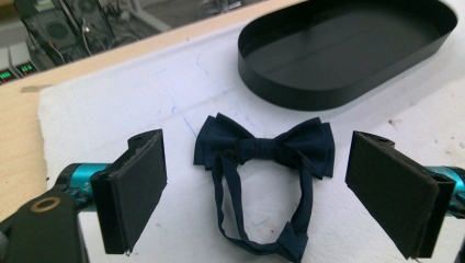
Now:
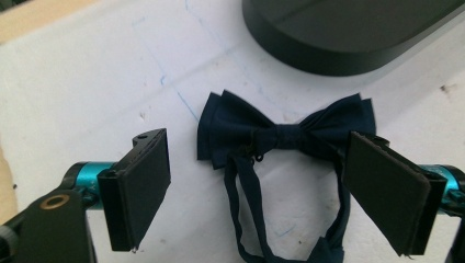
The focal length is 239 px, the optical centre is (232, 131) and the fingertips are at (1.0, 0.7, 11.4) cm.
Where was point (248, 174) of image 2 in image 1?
[232, 172]
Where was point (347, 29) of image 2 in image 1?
[313, 78]
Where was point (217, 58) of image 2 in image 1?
[216, 96]
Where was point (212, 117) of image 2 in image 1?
[207, 132]
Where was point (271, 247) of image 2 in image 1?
[247, 233]
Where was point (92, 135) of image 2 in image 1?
[114, 144]
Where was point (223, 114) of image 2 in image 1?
[216, 130]
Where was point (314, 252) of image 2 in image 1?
[281, 234]
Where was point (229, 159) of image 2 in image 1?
[217, 157]
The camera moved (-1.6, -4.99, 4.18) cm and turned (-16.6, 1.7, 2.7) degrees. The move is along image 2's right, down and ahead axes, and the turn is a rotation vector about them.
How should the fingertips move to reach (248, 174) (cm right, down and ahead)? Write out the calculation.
In image 1: (232, 172)
Lens distortion: small
With the camera's turn undone = (232, 172) rotated by (16.6, -1.7, -2.7) degrees = (225, 102)
Parallax in y = 102 - 174 = -72 px
Pixels from centre = 102 - 131 = -29 px
Depth = (focal length × move down - pixels from centre × move ahead) / parallax = (239 × (-4.99) - (-29) × 4.18) / (-72) = (-1192.61 - (-121.22)) / (-72) = -1071.39 / (-72) = 14.9 cm
Right of the camera = (x - centre x) × depth / focal length = (248 - 232) × 14.9 / 239 = 1.0 cm
Down from the camera = (y - centre y) × depth / focal length = (174 - 131) × 14.9 / 239 = 2.7 cm
Offset = (right, down, depth) - fingertips = (1.0, 2.7, 14.9) - (1.0, 0.7, 11.4) = (0.0, 2.0, 3.5) cm
Is that point where the fingertips would close? no
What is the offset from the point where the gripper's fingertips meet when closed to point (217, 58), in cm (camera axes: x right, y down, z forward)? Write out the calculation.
In image 1: (216, 96)
Lens distortion: small
With the camera's turn undone = (216, 96) rotated by (16.6, -1.7, -2.7) degrees = (204, 21)
Parallax in y = 21 - 58 = -37 px
Pixels from centre = 21 - 131 = -110 px
Depth = (focal length × move down - pixels from centre × move ahead) / parallax = (239 × (-4.99) - (-110) × 4.18) / (-37) = (-1192.61 - (-459.8)) / (-37) = -732.81 / (-37) = 19.8 cm
Right of the camera = (x - centre x) × depth / focal length = (217 - 232) × 19.8 / 239 = -1.2 cm
Down from the camera = (y - centre y) × depth / focal length = (58 - 131) × 19.8 / 239 = -6.0 cm
Offset = (right, down, depth) - fingertips = (-1.2, -6.0, 19.8) - (1.0, 0.7, 11.4) = (-2.2, -6.7, 8.4) cm
Is that point where the fingertips would close? no
